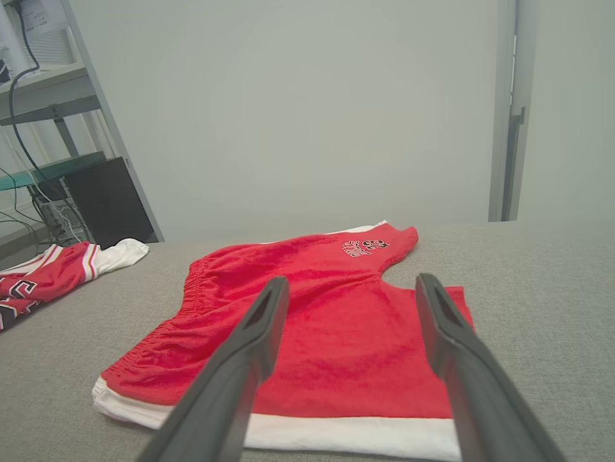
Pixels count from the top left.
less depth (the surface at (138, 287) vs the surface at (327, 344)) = surface at (327, 344)
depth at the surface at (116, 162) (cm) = 180.7
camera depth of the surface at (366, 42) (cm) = 66.8
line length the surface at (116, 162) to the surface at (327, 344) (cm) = 189.7
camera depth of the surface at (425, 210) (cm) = 76.0
